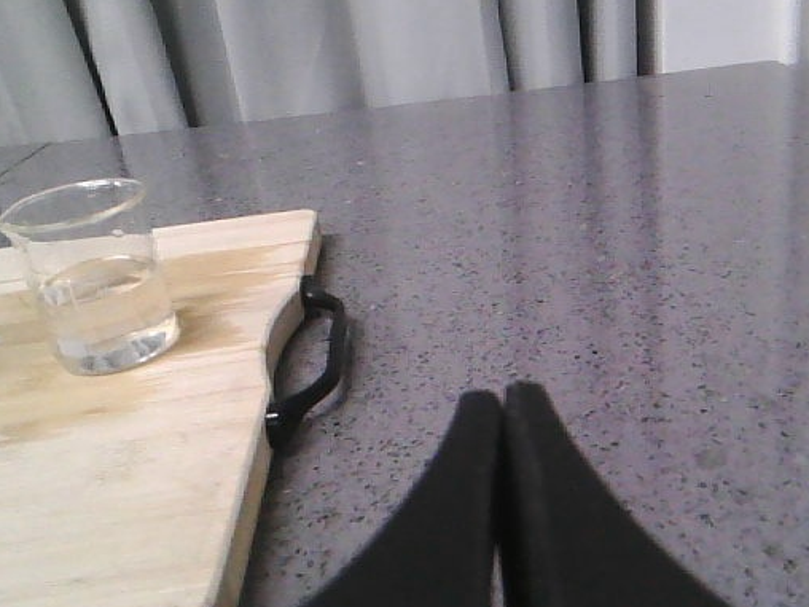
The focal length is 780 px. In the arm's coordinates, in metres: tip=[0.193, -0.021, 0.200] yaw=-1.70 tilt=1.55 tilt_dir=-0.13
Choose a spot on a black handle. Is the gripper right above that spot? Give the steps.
Black handle: pixel (309, 362)
Where the gripper would land: below the image
Offset right in the image ≈ -0.092 m
Offset up in the image ≈ 0.181 m
Image right, in the arm's axes = (cos(yaw), sin(yaw)) = (cos(-1.70), sin(-1.70)) = (-0.129, -0.992)
Image up, in the arm's axes = (-sin(yaw), cos(yaw)) = (0.992, -0.129)
Move = offset right × image right + offset up × image up = -0.092 × (-0.129, -0.992) + 0.181 × (0.992, -0.129) = (0.191, 0.068) m
Target = tip + move = (0.193, -0.021) + (0.191, 0.068) = (0.384, 0.047) m
Distance to move = √(0.191² + 0.068²) = 0.203 m
Lined up (within 0.02 m)? 0.203 ≥ 0.02, so no
